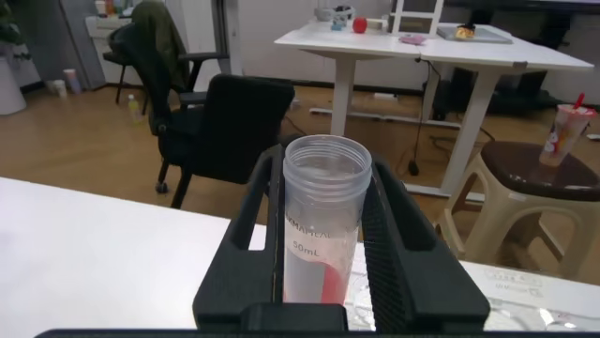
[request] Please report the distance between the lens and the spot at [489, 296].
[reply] 0.266m
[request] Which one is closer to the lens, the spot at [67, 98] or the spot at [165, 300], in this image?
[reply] the spot at [165, 300]
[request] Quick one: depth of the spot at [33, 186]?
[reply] 0.401m
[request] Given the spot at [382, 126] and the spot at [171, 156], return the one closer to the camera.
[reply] the spot at [171, 156]
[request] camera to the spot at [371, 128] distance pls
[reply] 2.259m
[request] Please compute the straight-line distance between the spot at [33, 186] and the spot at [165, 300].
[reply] 0.289m
